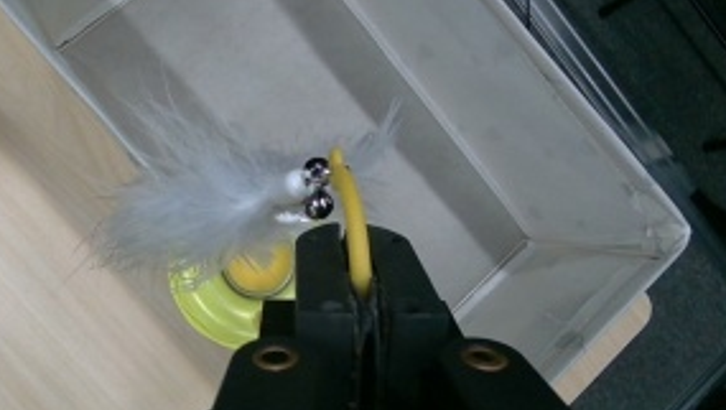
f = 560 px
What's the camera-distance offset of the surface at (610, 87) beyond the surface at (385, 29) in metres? About 0.847 meters further away.
